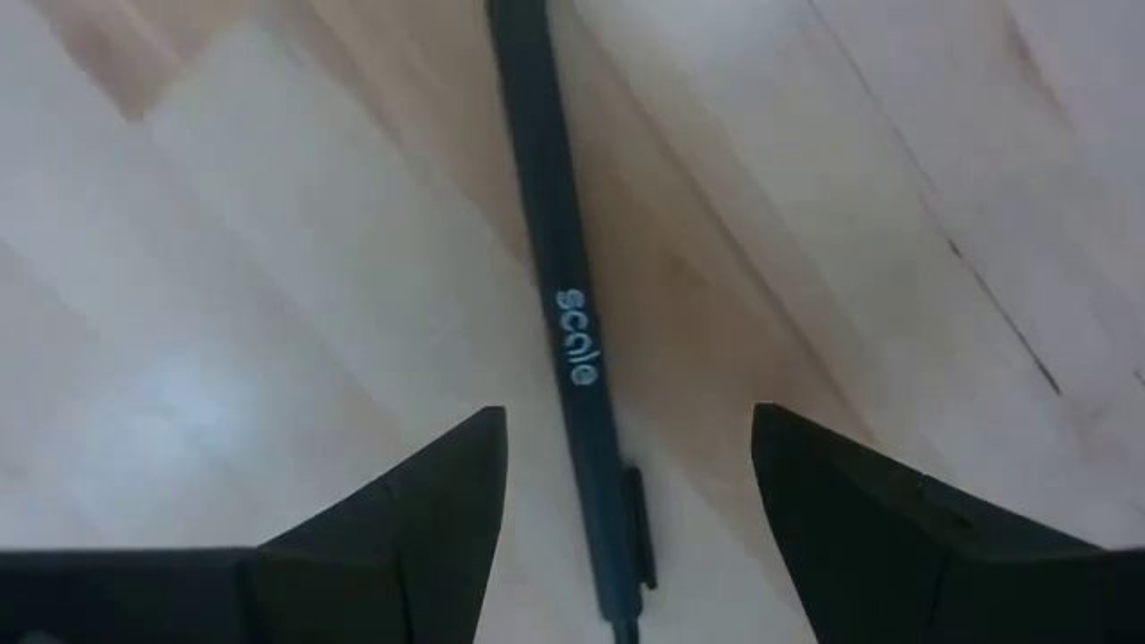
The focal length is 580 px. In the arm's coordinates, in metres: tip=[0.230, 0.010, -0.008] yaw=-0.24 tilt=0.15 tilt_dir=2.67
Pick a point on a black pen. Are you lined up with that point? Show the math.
Black pen: pixel (569, 340)
Where the gripper would land: (632, 408)
Gap right in the image ≈ -0.012 m
Gap up in the image ≈ 0.015 m
Image right, in the arm's axes = (cos(yaw), sin(yaw)) = (cos(-0.24), sin(-0.24)) = (0.971, -0.238)
Image up, in the arm's axes = (-sin(yaw), cos(yaw)) = (0.238, 0.971)
Move = gap right · image right + gap up · image up = -0.012 · (0.971, -0.238) + 0.015 · (0.238, 0.971) = (-0.008, 0.017) m
Goal = tip + move = (0.230, 0.010) + (-0.008, 0.017) = (0.222, 0.027) m
Length of the move = √((-0.008)² + 0.017²) = 0.019 m
Lined up (within 0.02 m)? 0.019 < 0.02, so yes
